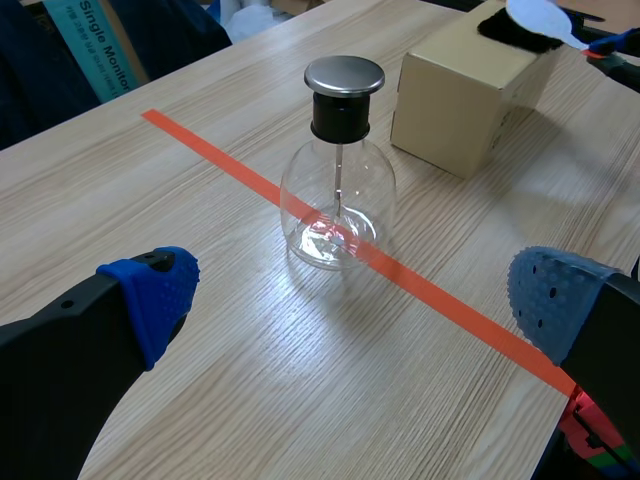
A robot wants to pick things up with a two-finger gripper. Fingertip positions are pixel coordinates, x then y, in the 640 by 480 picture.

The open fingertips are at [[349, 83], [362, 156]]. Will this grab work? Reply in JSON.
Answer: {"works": true}

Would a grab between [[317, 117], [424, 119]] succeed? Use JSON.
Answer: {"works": false, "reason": "finger_hits_object"}

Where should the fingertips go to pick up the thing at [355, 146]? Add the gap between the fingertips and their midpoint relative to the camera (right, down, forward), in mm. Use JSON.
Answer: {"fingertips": [[289, 118], [396, 119]], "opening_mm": 70, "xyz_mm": [13, -84, 255]}

